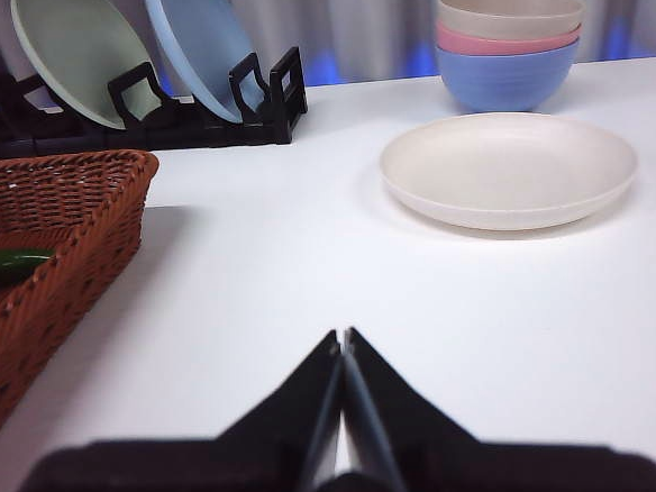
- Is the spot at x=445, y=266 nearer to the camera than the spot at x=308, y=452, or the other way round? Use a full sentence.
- Between the spot at x=308, y=452 and the spot at x=445, y=266, the one that comes first in depth is the spot at x=308, y=452.
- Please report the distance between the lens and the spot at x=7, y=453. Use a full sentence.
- The spot at x=7, y=453 sits 25.4 centimeters from the camera.
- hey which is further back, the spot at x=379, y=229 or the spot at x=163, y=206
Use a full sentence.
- Between the spot at x=379, y=229 and the spot at x=163, y=206, the greater distance from the camera belongs to the spot at x=163, y=206.
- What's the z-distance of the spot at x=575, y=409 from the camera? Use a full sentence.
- The distance from the camera to the spot at x=575, y=409 comes out to 23.4 centimeters.
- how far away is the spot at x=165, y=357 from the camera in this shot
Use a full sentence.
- The estimated depth of the spot at x=165, y=357 from the camera is 29.8 centimeters.
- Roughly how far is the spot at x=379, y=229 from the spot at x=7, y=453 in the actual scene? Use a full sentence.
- Between the spot at x=379, y=229 and the spot at x=7, y=453, the distance is 26.7 centimeters.
